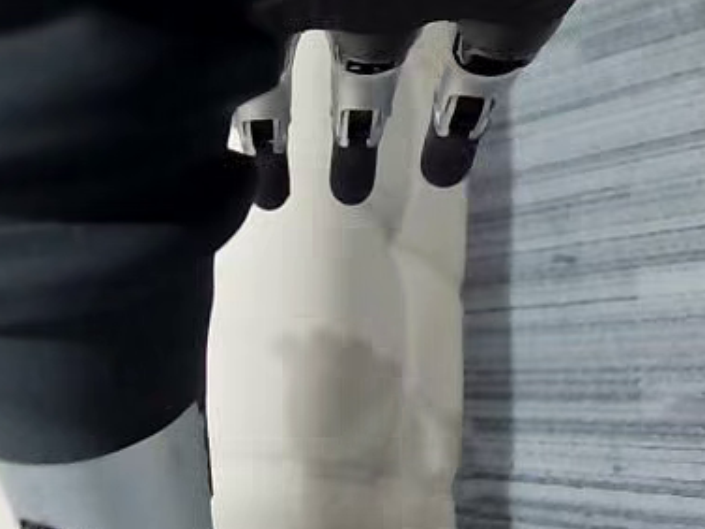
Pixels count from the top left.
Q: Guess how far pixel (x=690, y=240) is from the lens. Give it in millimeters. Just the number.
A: 609
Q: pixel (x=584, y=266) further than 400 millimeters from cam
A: yes
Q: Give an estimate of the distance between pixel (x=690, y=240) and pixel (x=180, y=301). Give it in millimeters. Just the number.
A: 647
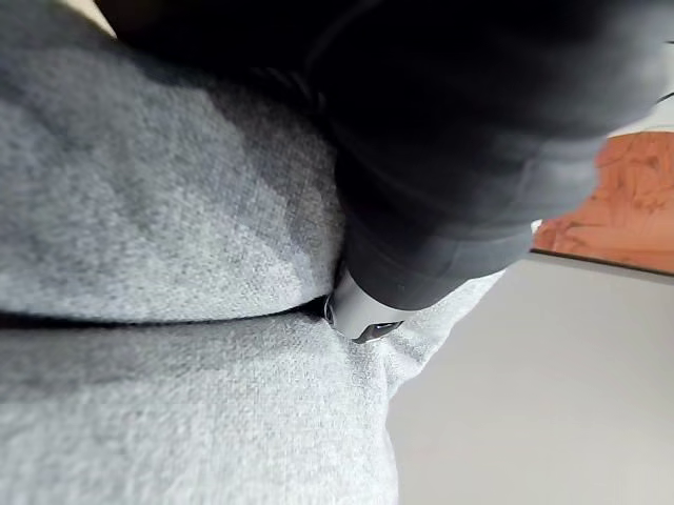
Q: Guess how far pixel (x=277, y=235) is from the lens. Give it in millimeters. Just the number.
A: 64
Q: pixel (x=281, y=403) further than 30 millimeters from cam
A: yes
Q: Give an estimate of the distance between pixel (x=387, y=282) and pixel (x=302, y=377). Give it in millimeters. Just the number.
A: 31
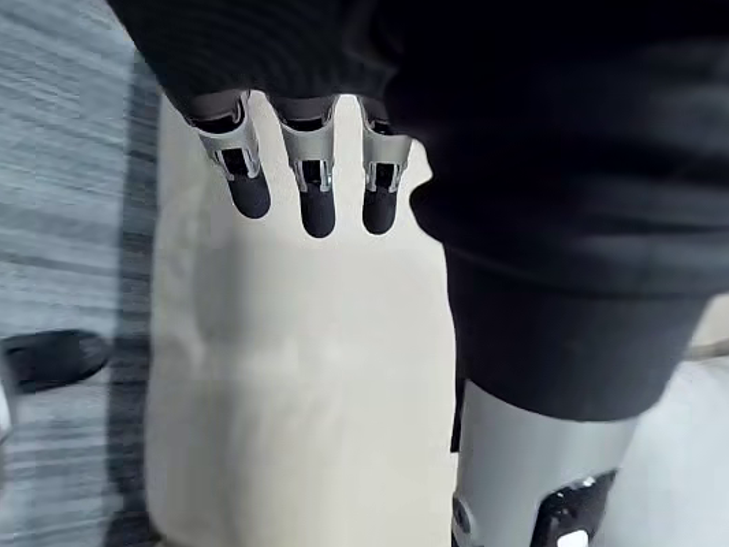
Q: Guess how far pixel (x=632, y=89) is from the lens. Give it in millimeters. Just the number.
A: 43
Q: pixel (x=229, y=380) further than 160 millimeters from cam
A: yes
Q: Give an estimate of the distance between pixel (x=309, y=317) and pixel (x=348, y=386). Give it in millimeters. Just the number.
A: 53
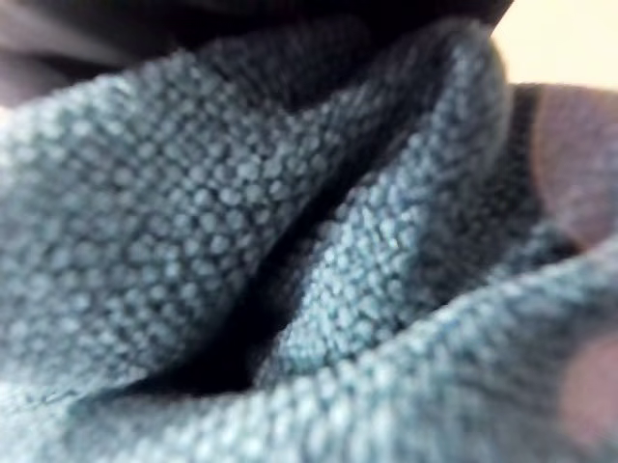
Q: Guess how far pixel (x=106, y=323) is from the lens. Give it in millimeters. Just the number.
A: 53
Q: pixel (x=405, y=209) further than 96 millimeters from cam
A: no
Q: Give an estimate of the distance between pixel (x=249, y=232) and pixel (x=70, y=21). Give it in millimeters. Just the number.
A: 70
